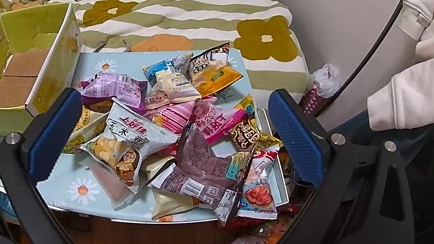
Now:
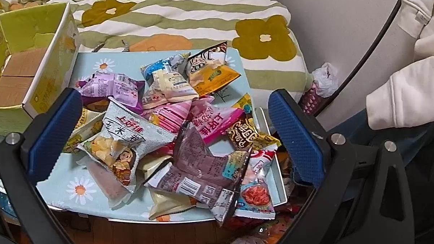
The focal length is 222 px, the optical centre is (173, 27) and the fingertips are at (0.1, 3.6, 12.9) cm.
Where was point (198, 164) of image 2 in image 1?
[202, 165]
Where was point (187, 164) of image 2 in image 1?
[191, 164]
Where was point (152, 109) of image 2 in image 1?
[155, 109]
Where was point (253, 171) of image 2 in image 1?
[255, 171]
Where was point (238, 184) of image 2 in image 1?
[241, 185]
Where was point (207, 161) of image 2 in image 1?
[211, 162]
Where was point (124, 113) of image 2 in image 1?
[127, 114]
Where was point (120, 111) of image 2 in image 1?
[123, 112]
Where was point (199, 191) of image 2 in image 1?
[202, 191]
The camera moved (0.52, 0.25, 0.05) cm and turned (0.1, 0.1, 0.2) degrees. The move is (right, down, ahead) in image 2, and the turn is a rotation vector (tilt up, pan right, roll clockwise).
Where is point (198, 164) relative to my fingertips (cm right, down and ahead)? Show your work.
Match in image 1: (202, 165)
Lens distortion: too large to triangulate
Depth by eye: about 22.7 cm
Right of the camera: about 3.0 cm
Down from the camera: about 16.4 cm
From the fingertips = (right, down, depth) - fingertips = (3.0, 16.4, 22.7) - (0.1, 3.6, 12.9) = (2.9, 12.8, 9.8) cm
Is that point where the fingertips would close? no
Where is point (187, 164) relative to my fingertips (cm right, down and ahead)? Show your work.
Match in image 1: (191, 164)
Lens distortion: too large to triangulate
Depth by eye: about 23.4 cm
Right of the camera: about 1.8 cm
Down from the camera: about 16.8 cm
From the fingertips = (right, down, depth) - fingertips = (1.8, 16.8, 23.4) - (0.1, 3.6, 12.9) = (1.7, 13.2, 10.5) cm
Is that point where the fingertips would close? no
